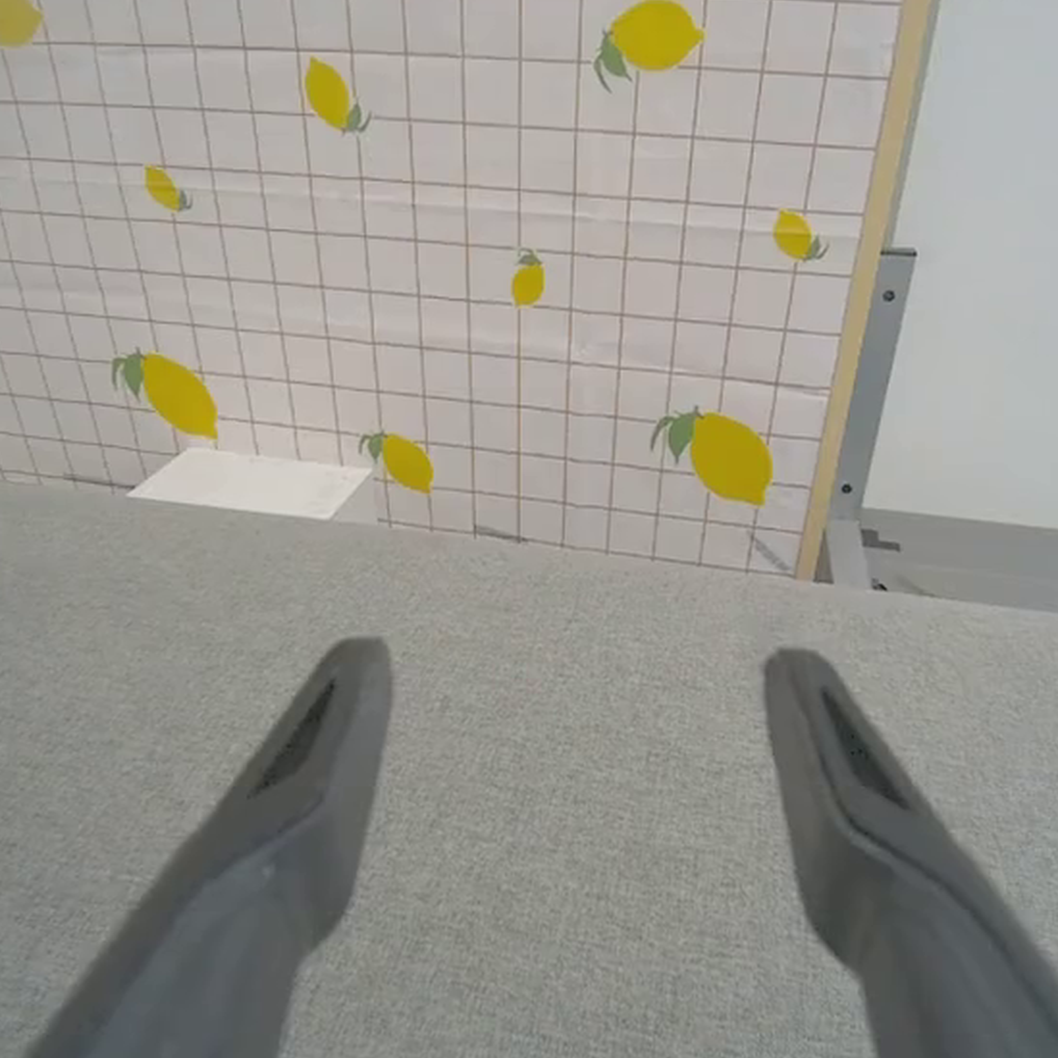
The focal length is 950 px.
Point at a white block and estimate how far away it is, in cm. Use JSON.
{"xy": [211, 476], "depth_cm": 99.7}
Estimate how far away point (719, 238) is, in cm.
81.3
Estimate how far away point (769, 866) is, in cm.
28.2
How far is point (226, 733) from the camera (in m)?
0.33
